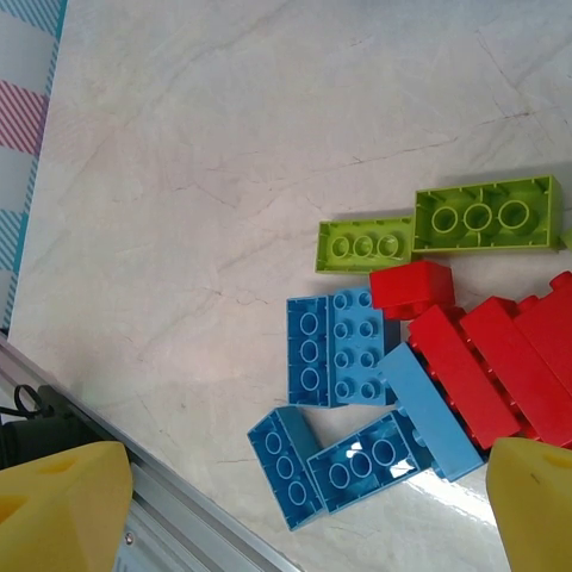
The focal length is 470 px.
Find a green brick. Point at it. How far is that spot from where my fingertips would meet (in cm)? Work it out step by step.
Where the fingertips would meet: at (306, 464), depth ~ 9.3 cm
Green brick: at (502, 215), depth ~ 21.2 cm
Ahead = object depth - fingertip depth = 21.2 - 9.3 = 11.9 cm
Right of the fingertips ~ 9.1 cm
Down from the fingertips ~ -6.8 cm
Distance = sqrt(ahead**2 + right**2 + down**2) = sqrt(11.9**2 + 9.1**2 + (-6.8)**2) = 16.5 cm
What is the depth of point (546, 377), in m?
0.183
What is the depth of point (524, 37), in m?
0.231
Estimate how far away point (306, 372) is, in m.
0.274
